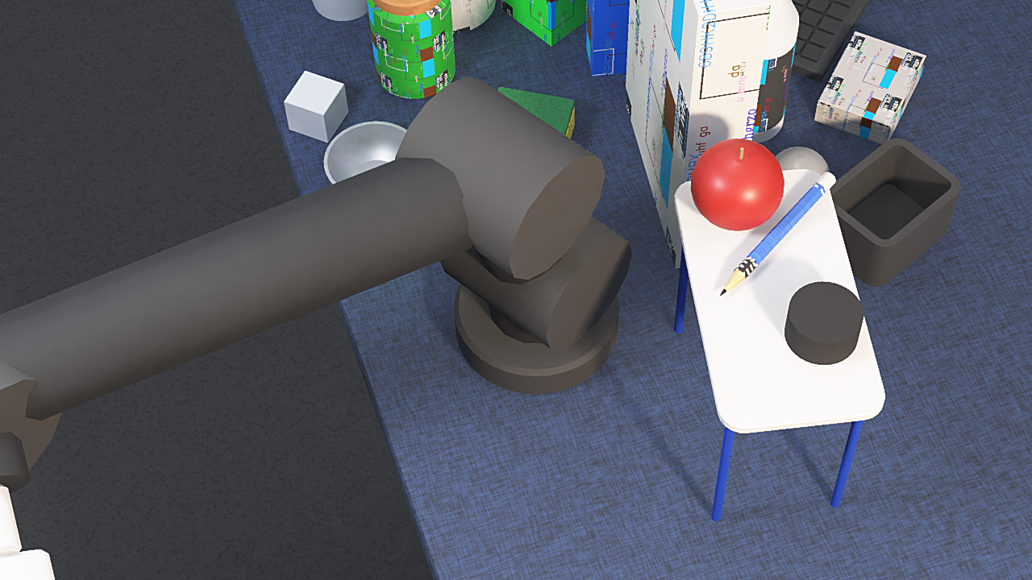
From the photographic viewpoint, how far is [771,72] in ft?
4.948

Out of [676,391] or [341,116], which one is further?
[341,116]

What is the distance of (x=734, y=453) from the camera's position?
1.408 m

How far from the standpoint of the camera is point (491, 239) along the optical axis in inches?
48.26

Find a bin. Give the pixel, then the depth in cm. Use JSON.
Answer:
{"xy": [892, 209], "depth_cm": 153.6}

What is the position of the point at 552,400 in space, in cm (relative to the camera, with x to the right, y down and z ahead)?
(2.9, 8.9, 143.8)

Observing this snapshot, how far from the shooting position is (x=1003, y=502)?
1379mm

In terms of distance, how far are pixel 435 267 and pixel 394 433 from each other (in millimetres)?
164

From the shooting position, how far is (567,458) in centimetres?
140.8

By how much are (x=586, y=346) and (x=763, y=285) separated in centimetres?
18.9

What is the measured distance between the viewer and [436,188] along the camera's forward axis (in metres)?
1.226

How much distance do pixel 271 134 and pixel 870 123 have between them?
1.134 m

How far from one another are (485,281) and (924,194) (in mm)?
407

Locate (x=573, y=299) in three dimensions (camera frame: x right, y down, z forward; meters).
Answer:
(0.043, 0.007, 1.354)

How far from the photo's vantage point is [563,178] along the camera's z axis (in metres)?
1.217

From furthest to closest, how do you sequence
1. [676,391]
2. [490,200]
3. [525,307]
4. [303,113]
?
[303,113] > [676,391] > [525,307] > [490,200]

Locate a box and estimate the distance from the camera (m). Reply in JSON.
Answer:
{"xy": [691, 87], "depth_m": 1.319}

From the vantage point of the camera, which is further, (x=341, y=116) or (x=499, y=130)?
(x=341, y=116)

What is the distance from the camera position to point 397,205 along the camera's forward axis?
1223 millimetres
